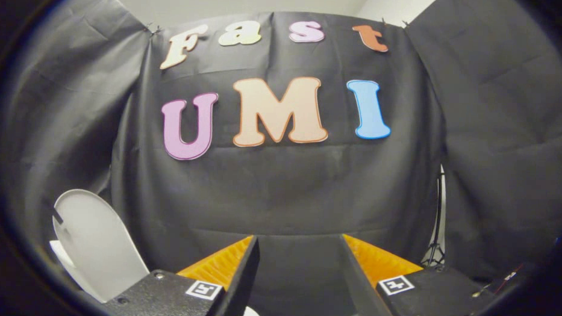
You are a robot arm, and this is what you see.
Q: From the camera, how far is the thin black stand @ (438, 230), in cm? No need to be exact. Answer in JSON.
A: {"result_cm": 61}
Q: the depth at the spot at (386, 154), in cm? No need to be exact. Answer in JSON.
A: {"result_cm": 68}
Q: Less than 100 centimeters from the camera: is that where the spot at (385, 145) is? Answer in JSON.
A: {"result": true}
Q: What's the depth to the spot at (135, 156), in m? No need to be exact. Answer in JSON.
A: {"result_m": 0.71}
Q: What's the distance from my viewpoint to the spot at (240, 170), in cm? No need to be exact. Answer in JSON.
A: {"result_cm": 68}
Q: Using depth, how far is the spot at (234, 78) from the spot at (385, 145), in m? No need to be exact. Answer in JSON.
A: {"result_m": 0.73}
